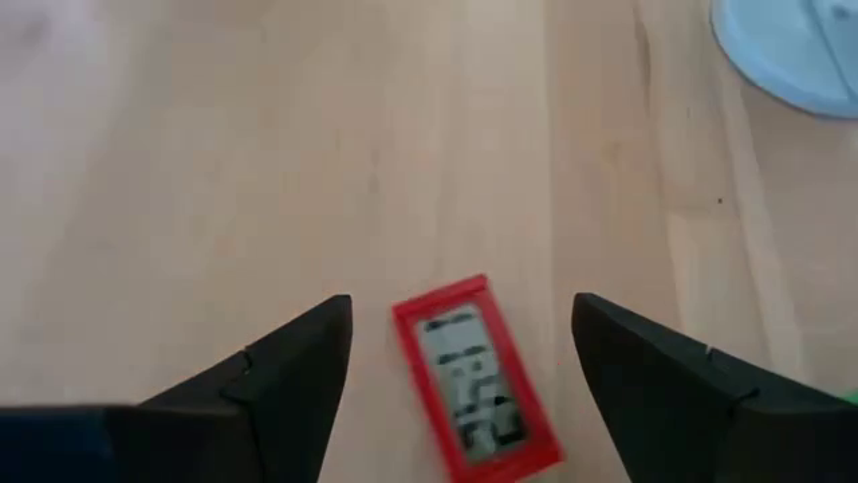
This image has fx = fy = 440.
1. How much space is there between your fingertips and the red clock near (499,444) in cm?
Looks like 5.7 cm.
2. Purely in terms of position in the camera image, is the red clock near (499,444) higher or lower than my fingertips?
In the camera image, the red clock near (499,444) appears lower than the fingertips.
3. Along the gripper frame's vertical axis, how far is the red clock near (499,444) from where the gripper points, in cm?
You'd move 5.5 cm down.
